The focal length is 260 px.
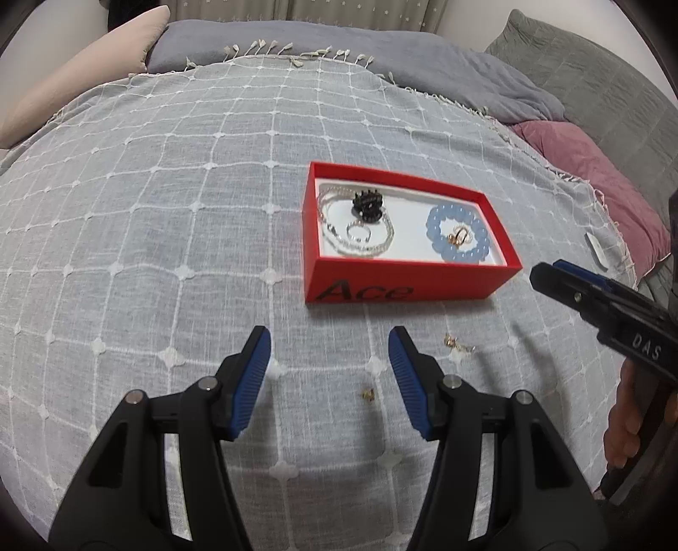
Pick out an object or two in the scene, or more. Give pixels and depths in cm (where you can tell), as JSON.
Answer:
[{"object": "pink pillow", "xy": [593, 178]}, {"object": "gold earring", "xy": [455, 345], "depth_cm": 19.0}, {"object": "red box", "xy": [407, 284], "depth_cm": 17.6}, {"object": "pearl necklace", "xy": [360, 248]}, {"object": "grey checked throw", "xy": [170, 212], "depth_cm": 21.0}, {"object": "blue bead bracelet", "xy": [458, 237]}]

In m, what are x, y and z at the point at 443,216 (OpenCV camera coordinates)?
(0.101, -0.045, 0.211)

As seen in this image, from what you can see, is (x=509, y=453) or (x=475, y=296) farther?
(x=475, y=296)

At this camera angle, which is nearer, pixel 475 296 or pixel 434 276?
pixel 434 276

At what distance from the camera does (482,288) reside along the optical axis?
0.646 feet

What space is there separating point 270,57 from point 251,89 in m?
0.190

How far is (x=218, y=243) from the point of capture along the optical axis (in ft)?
0.664

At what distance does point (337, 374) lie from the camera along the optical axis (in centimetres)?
16.6

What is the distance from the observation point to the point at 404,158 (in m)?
0.322

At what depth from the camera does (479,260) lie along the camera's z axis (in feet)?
0.640

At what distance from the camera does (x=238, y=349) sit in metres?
0.161

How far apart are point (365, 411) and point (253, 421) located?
2.90 inches

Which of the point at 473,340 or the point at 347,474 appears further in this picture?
the point at 473,340

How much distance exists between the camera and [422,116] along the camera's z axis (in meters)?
0.438

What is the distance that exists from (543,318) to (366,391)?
229mm

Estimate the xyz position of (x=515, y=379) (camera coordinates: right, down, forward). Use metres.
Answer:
(0.170, 0.102, 0.176)

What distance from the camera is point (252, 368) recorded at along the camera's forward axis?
0.093 meters

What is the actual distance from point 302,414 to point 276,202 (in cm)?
18.0
